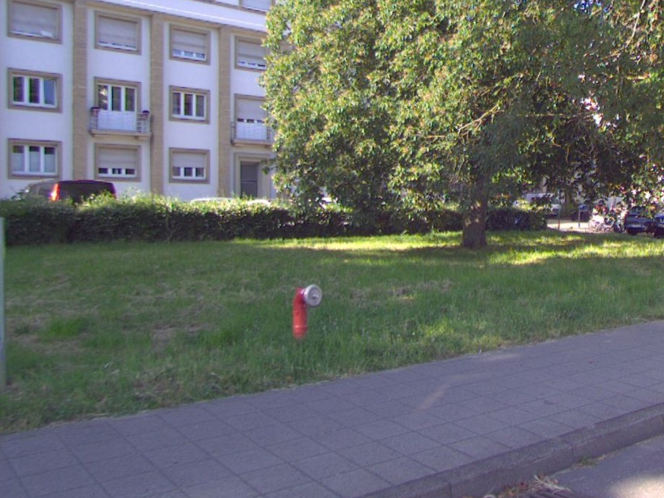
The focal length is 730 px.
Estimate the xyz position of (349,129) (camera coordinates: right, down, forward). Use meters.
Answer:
(0.42, -2.62, 16.62)

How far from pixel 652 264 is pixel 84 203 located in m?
15.0

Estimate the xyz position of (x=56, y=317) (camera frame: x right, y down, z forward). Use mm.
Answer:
(-2802, 673, 8102)

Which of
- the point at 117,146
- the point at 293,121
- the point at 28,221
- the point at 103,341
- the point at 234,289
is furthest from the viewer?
the point at 117,146

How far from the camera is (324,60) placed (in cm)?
1813

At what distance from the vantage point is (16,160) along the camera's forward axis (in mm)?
35794

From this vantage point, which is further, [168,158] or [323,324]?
[168,158]

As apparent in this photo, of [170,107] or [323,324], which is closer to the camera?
[323,324]

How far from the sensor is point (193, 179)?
132 feet

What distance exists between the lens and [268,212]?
23949 millimetres

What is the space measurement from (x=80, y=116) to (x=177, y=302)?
29.3m

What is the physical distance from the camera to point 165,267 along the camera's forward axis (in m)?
13.2

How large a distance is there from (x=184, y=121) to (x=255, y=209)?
58.7 feet

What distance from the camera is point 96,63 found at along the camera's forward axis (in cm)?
3722

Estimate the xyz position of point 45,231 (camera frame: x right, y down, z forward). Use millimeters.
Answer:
(-7293, -452, 20225)

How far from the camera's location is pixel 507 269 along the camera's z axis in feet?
40.5

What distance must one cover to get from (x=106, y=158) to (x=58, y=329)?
31.6 metres

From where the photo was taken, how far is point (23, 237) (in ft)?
65.5

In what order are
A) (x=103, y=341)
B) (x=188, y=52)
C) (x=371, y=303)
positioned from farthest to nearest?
(x=188, y=52), (x=371, y=303), (x=103, y=341)

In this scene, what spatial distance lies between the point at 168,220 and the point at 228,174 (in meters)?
19.1

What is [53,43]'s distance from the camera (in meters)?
36.0

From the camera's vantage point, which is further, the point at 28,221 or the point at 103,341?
the point at 28,221

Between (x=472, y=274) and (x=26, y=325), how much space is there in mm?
6372
